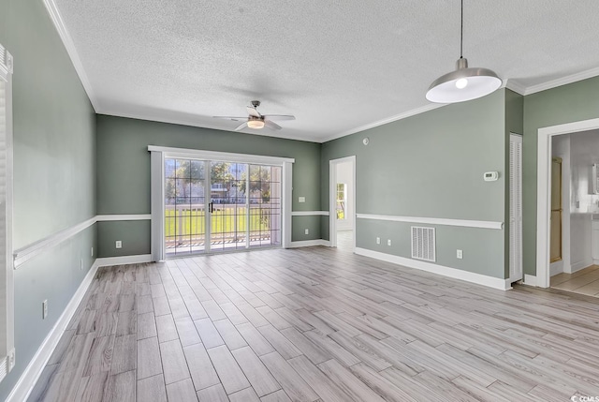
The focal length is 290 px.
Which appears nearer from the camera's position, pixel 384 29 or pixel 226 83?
pixel 384 29

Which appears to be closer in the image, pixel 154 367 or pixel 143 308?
pixel 154 367

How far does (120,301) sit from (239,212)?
10.8ft

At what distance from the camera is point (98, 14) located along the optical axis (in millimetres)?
2371

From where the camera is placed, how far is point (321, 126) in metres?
6.12

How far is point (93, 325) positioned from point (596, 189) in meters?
7.68

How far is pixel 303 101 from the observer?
178 inches

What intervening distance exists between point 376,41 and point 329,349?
280 cm

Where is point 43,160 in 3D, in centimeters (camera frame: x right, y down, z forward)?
(-196, -31, 219)

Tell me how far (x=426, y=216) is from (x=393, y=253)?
100 cm

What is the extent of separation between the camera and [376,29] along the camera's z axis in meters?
2.55

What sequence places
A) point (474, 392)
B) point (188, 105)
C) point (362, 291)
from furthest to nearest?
point (188, 105) > point (362, 291) > point (474, 392)

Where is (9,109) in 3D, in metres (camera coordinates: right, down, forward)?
(-1.56, -0.49, 1.54)

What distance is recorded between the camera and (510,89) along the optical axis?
3.79 m

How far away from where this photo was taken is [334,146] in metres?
7.04

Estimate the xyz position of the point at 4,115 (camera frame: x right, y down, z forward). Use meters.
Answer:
(-1.54, -0.44, 1.49)

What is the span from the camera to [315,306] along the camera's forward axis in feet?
10.4

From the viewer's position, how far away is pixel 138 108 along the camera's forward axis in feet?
15.9

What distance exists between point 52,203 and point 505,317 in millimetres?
4355

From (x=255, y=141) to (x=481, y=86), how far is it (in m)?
5.11

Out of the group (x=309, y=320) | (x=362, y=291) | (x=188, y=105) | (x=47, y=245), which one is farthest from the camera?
(x=188, y=105)

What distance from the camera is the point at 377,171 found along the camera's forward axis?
577 cm

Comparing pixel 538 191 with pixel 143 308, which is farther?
pixel 538 191
